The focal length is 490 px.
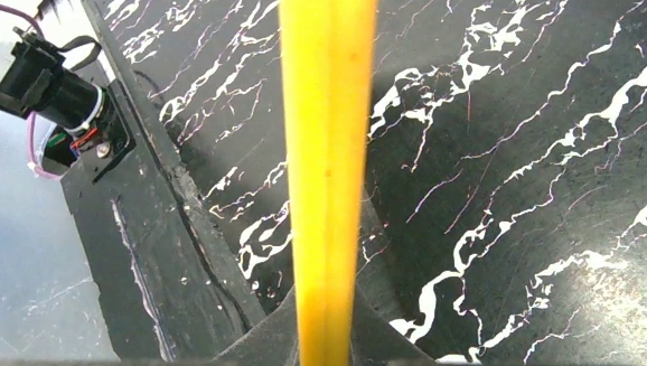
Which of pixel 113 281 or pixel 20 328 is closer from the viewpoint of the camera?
pixel 113 281

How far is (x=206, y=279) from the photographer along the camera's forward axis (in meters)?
0.418

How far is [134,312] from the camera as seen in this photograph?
1.456ft

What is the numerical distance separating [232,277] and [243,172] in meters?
0.095

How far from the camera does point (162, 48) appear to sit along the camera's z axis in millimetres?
584

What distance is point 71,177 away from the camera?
1.901ft

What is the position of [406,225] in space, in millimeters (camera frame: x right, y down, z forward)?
(60, 31, 343)

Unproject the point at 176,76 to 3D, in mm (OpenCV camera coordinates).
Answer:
(-163, -117, 551)

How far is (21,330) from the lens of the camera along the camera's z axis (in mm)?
521

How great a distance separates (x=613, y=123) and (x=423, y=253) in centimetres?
14.4

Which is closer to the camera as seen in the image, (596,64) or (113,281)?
(596,64)

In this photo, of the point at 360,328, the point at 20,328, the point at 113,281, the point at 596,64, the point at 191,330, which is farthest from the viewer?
the point at 20,328

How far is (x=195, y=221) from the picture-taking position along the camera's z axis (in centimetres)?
45.1

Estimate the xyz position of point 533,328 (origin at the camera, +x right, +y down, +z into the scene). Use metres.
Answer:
(0.124, 0.086, 0.278)

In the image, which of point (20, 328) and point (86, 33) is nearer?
point (20, 328)

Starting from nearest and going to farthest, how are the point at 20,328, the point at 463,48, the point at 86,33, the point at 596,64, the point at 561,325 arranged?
the point at 561,325, the point at 596,64, the point at 463,48, the point at 20,328, the point at 86,33

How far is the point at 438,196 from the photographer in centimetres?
34.0

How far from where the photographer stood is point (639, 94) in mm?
299

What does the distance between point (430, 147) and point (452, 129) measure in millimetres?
20

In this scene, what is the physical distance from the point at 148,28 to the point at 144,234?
281 millimetres

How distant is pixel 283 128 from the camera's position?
1.441 ft

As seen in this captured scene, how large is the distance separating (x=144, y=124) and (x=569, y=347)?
467 millimetres

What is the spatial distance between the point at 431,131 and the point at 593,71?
0.113m
